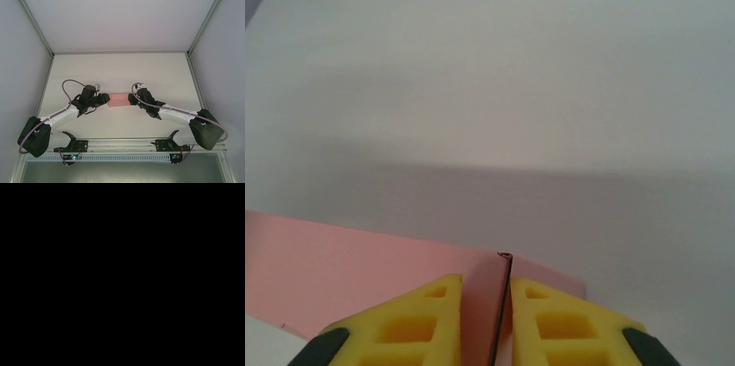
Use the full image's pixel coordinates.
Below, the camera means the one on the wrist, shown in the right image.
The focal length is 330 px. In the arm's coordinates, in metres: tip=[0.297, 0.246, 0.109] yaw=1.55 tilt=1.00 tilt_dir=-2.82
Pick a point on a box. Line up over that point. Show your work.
Box: at (341, 258)
Spot straight below the gripper: (488, 290)
Offset right in the picture ≈ -0.059 m
Offset up in the picture ≈ 0.014 m
Picture right, in the arm's axes = (cos(yaw), sin(yaw)) = (cos(1.55), sin(1.55)) = (0.021, 1.000)
Picture up, in the arm's axes = (-sin(yaw), cos(yaw)) = (-1.000, 0.021)
Move = offset right * picture right + offset up * picture up = -0.059 * (0.021, 1.000) + 0.014 * (-1.000, 0.021) = (-0.015, -0.059) m
New position = tip + move = (0.297, 0.246) + (-0.015, -0.059) = (0.282, 0.187) m
Length of the move = sqrt((-0.015)^2 + (-0.059)^2) = 0.061 m
Lined up already (within 0.02 m)? 0.061 >= 0.02, so no
